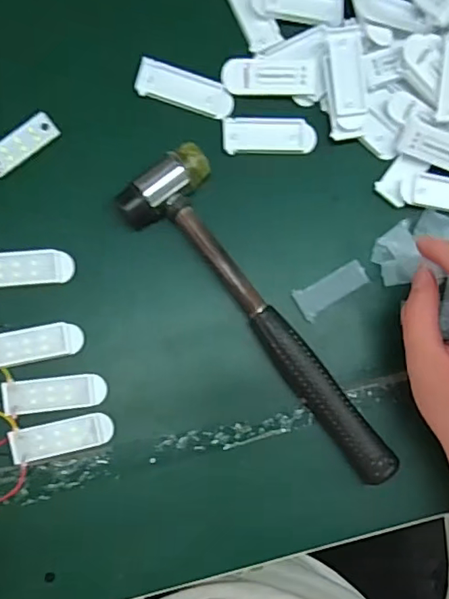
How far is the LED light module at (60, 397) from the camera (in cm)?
32.5
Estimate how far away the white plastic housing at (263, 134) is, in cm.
33.8
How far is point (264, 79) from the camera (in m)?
0.33
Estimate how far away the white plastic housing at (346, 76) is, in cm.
33.5
